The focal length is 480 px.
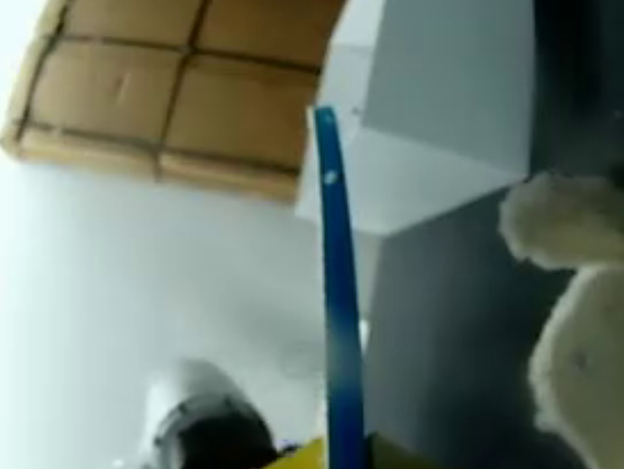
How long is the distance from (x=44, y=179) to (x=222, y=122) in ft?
2.157

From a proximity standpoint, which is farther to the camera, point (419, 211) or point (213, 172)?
point (213, 172)

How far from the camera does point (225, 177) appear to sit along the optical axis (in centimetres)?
142.4

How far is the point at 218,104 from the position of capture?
1.448 metres

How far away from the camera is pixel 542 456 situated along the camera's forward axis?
25.4cm

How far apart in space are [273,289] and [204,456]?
4.100 feet

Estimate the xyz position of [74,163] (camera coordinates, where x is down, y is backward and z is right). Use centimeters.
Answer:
(-24.1, -145.4, -78.3)

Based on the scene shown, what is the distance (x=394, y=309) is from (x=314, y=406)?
3.213 ft

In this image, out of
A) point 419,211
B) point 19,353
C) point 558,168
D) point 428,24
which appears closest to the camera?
point 558,168

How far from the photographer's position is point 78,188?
1.484m

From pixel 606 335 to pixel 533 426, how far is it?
0.565 ft

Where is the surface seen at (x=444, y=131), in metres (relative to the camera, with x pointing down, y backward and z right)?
(-0.077, -0.345, 0.097)

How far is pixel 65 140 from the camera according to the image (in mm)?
1391

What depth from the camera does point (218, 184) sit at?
145.0cm

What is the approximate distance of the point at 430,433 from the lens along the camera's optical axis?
0.423m

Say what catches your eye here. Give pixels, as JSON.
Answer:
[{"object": "insole", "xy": [332, 412]}]

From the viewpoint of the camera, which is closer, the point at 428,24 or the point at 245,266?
the point at 428,24

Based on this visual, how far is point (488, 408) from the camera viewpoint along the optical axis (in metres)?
0.337
